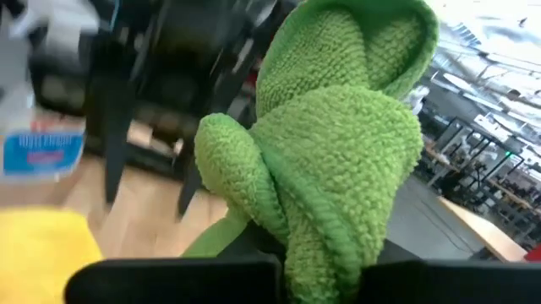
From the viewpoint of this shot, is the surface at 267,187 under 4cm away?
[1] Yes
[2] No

2

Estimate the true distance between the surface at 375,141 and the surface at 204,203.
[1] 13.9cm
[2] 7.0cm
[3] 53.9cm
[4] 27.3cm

3

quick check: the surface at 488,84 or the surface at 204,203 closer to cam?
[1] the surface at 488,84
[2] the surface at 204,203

2

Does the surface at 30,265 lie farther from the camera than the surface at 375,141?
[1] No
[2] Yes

2

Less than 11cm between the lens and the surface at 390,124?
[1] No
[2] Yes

2

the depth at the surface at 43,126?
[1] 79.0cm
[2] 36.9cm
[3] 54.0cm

2

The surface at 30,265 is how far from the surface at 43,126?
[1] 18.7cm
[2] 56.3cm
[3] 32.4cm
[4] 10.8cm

1

